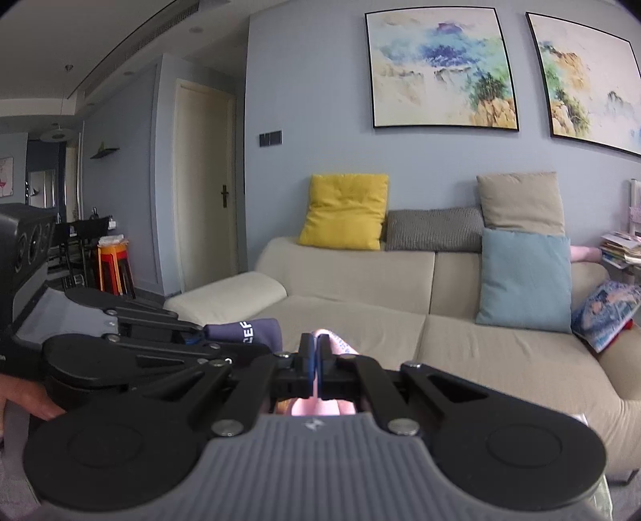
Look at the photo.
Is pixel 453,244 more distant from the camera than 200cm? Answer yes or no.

No.

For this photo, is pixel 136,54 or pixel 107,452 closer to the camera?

pixel 107,452

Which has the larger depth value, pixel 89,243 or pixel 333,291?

pixel 89,243

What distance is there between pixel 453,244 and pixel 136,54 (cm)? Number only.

310

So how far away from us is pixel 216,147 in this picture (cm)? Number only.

290

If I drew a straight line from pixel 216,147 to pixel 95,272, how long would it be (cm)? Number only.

185

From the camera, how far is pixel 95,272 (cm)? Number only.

251

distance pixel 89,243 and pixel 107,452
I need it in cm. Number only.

348

